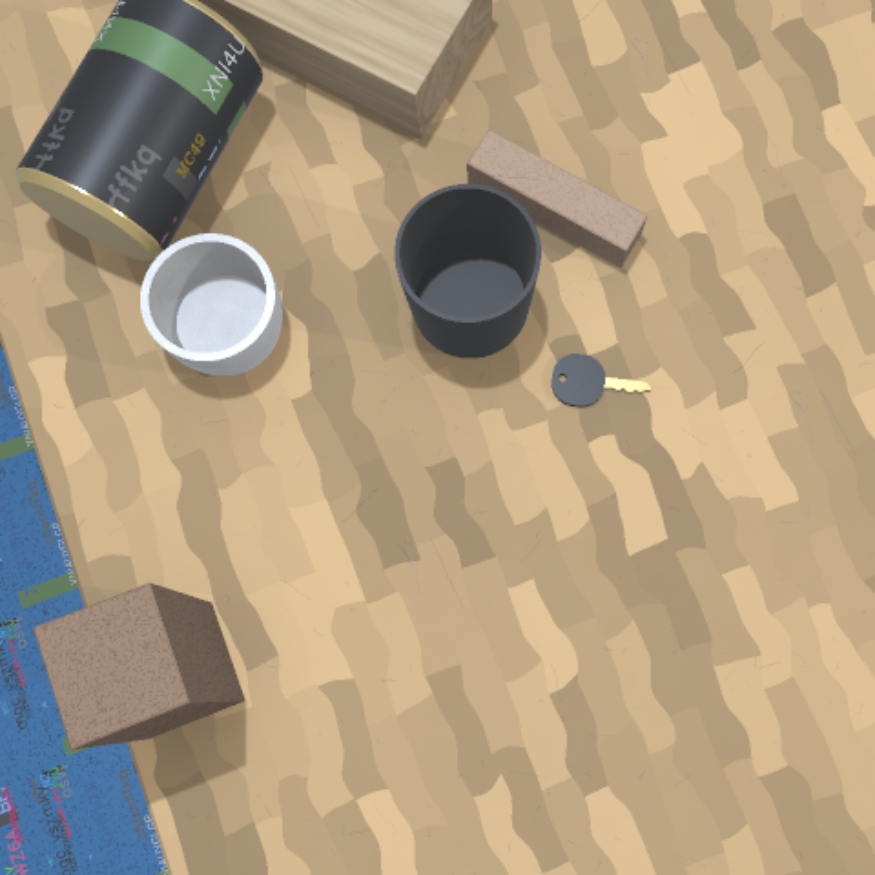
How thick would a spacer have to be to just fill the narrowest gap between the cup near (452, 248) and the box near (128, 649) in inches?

approximately 6.2 in

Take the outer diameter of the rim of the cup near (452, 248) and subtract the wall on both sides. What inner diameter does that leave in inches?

approximately 2.4 in

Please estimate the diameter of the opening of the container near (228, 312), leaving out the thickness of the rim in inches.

approximately 2.1 in

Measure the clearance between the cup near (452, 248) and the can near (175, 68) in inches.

approximately 4.1 in

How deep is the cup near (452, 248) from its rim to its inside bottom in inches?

approximately 2.6 in

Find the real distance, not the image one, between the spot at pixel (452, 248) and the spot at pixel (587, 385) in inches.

approximately 3.8 in

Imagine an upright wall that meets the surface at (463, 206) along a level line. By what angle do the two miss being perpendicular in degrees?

approximately 88 degrees

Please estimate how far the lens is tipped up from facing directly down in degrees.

approximately 12 degrees

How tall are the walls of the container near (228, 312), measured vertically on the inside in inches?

approximately 1.5 in

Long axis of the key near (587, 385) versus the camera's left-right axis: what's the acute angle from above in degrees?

approximately 8 degrees

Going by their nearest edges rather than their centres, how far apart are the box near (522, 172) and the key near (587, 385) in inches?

approximately 1.9 in

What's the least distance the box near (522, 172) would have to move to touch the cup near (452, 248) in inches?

approximately 0.9 in

